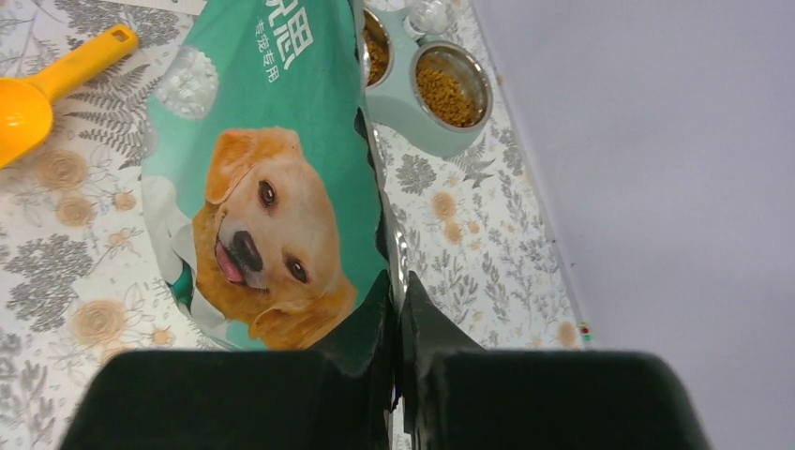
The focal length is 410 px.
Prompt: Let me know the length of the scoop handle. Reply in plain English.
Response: It measures roughly 4.1 inches.

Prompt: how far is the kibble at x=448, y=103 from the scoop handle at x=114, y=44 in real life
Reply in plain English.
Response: Straight line: 15.6 inches.

